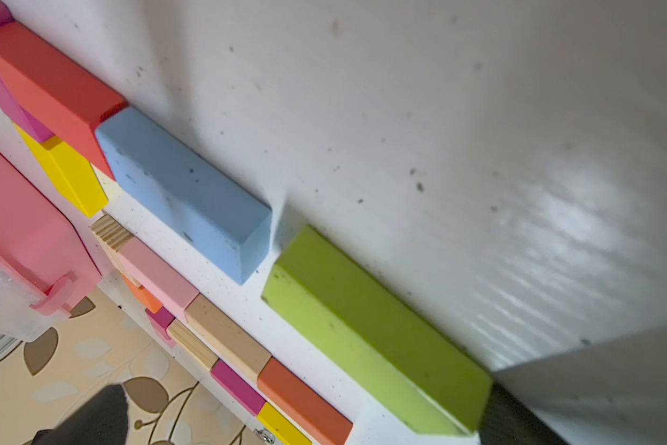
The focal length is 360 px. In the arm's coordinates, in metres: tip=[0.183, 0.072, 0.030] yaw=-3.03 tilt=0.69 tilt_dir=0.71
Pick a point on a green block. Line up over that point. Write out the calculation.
Green block: at (373, 331)
Spot straight below the gripper: (330, 359)
Gap right in the image ~ 0.008 m
Gap up in the image ~ 0.021 m
Image right, in the arm's axes = (cos(yaw), sin(yaw)) = (cos(-3.03), sin(-3.03)) = (-0.994, -0.111)
Image up, in the arm's axes = (-sin(yaw), cos(yaw)) = (0.111, -0.994)
Move = gap right * image right + gap up * image up = 0.008 * (-0.994, -0.111) + 0.021 * (0.111, -0.994) = (-0.006, -0.022) m
Goal = tip + move = (0.183, 0.072) + (-0.006, -0.022) = (0.177, 0.050) m
Distance to move = sqrt((-0.006)**2 + (-0.022)**2) = 0.023 m
Lined up before moving (within 0.02 m)? 0.023 >= 0.02, so no
